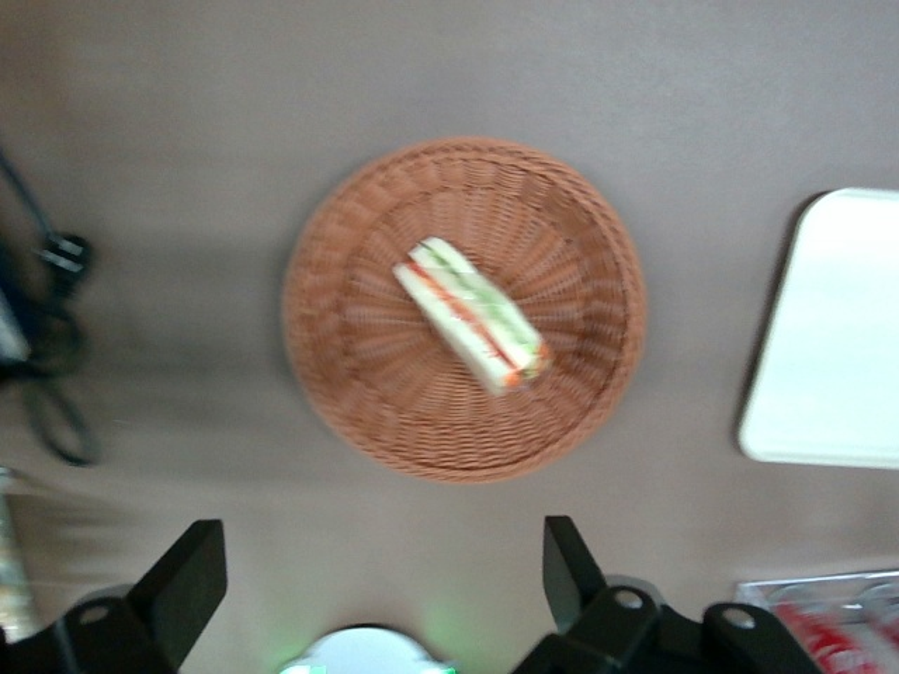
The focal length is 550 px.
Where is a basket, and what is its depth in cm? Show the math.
Position in the image: (520, 211)
Edge pixels: (283, 310), (644, 310)
Apparent size = 644 - 283 = 361 px
Real size ≈ 29.5 cm
Depth = focal length · real size / apparent size = 550 · 29.5 / 361 = 44.9 cm
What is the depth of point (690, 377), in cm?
52.6
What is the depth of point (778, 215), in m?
0.476
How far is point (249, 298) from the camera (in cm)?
49.1
